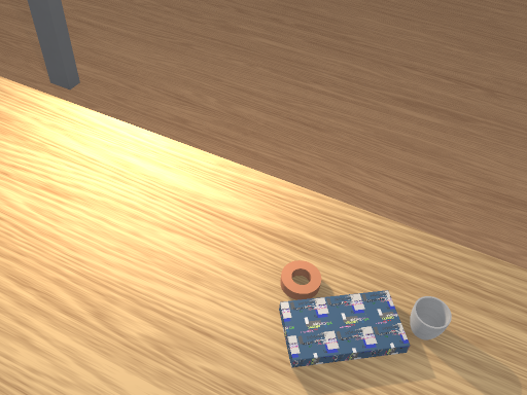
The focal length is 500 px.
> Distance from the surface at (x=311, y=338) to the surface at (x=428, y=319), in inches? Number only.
7.8
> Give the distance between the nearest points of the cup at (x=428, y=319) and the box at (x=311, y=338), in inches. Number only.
0.6
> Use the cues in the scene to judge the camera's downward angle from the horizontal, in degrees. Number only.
45
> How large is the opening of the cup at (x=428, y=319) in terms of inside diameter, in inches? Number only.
2.0
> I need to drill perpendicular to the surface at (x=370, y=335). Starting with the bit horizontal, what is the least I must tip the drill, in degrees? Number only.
90
